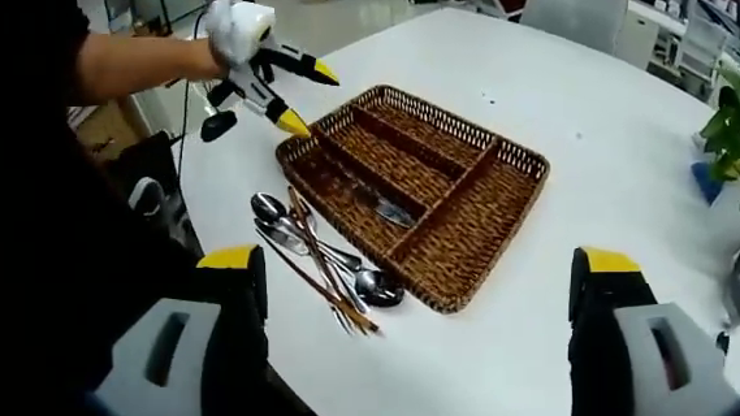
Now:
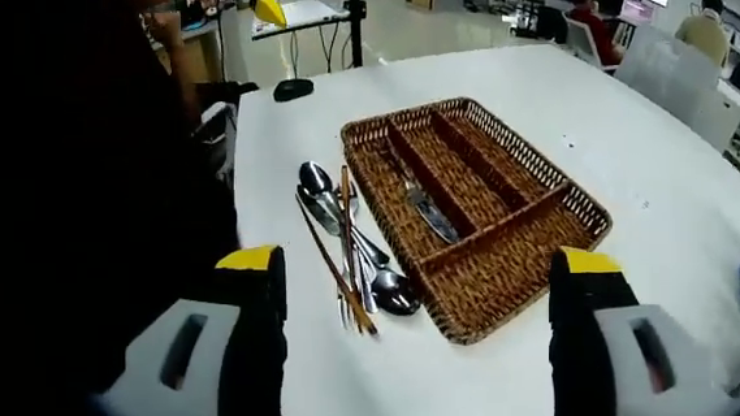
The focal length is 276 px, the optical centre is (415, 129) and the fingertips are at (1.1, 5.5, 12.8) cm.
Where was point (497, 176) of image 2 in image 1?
[430, 152]
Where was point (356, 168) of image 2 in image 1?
[301, 185]
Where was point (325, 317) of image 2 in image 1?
[329, 330]
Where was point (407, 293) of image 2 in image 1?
[388, 284]
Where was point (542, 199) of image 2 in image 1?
[478, 161]
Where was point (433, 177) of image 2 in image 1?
[372, 172]
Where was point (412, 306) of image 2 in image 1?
[397, 294]
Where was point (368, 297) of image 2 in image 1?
[357, 300]
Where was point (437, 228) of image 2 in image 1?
[391, 217]
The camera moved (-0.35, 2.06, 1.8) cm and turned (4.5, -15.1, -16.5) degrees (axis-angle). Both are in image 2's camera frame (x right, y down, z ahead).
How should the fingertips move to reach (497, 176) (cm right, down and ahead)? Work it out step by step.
Match in image 1: (430, 152)
Lens distortion: too large to triangulate
Depth ≈ 36.9 cm
Right of the camera ≈ 11.4 cm
Down from the camera ≈ 6.6 cm
From the fingertips = (right, down, depth) − fingertips = (11.4, 6.6, 36.9) − (1.1, 5.5, 12.8) = (10.3, 1.1, 24.1) cm
Would closing now pinch that exact spot? no
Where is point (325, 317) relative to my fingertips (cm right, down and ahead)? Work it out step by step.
Match in image 1: (329, 330)
Lens distortion: too large to triangulate
Depth ≈ 22.8 cm
Right of the camera ≈ -9.5 cm
Down from the camera ≈ 19.9 cm
From the fingertips = (right, down, depth) − fingertips = (-9.5, 19.9, 22.8) − (1.1, 5.5, 12.8) = (-10.6, 14.4, 10.0) cm
Would closing now pinch that exact spot? no
